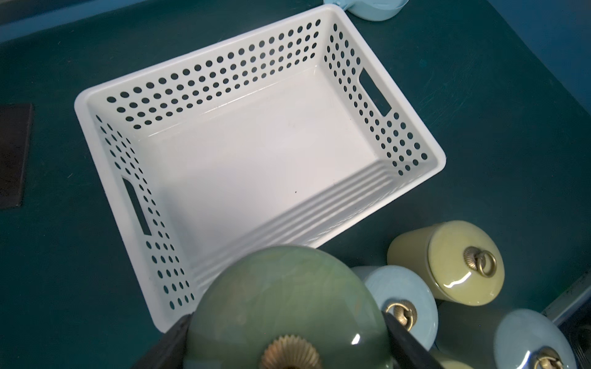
Q: which is deeper the spot at pixel x=164, y=94 or the spot at pixel x=472, y=184
A: spot at pixel x=472, y=184
Q: Which is farther away in this picture, the spot at pixel x=135, y=227 or the spot at pixel x=405, y=52?
A: spot at pixel x=405, y=52
Q: Find the depth of the spot at pixel x=72, y=130. In centimetres, please. Just the number.
A: 29.0
Q: What's the length of the vector from the spot at pixel x=494, y=48 to the spot at pixel x=135, y=227? In centimetres, please. Just the number.
A: 64.1
Q: If I'm looking through this camera, how far away is the spot at pixel x=527, y=33? In centimetres, please. Just the number.
A: 42.1
Q: Along the viewing direction, how far away is the spot at pixel x=494, y=48? In centimetres, please. Just the number.
A: 39.6
Q: What is the distance between the spot at pixel x=527, y=33 and the spot at pixel x=472, y=184, measured point to point? In centimetres, please. Just the number.
A: 36.6
